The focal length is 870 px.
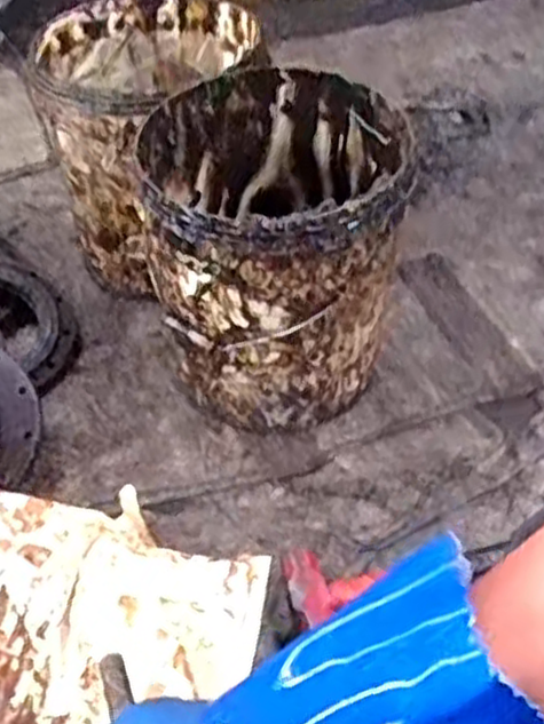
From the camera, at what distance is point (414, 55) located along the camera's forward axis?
1.478 meters

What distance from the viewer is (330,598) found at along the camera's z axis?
840mm

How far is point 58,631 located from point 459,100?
99.0cm

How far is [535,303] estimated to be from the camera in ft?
3.625

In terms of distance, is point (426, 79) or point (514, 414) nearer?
point (514, 414)

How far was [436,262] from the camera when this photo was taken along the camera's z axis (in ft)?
3.830

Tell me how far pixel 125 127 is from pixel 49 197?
38.5cm

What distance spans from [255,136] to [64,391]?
0.390 meters

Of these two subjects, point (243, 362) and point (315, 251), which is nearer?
point (315, 251)

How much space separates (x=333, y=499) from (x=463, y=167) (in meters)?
0.582

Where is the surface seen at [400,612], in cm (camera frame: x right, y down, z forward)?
(4.8, 9.3, 32.5)

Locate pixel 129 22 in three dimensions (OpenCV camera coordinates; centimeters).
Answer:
(-19.5, -46.8, 118.2)

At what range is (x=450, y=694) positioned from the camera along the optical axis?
30.0 centimetres

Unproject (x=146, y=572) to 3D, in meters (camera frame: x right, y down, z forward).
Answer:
(-0.119, 0.199, 0.825)

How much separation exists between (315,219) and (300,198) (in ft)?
0.891

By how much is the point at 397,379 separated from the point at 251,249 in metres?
0.312

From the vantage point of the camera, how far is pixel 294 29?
5.513ft

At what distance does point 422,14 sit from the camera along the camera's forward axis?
61.55 inches

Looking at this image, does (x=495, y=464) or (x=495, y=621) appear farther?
(x=495, y=464)

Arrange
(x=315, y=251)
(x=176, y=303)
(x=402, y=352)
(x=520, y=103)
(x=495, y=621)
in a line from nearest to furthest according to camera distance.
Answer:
(x=495, y=621), (x=315, y=251), (x=176, y=303), (x=402, y=352), (x=520, y=103)

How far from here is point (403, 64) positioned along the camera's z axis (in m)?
1.480

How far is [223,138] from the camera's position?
3.344ft

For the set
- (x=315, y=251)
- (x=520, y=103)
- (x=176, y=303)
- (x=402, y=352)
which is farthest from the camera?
(x=520, y=103)
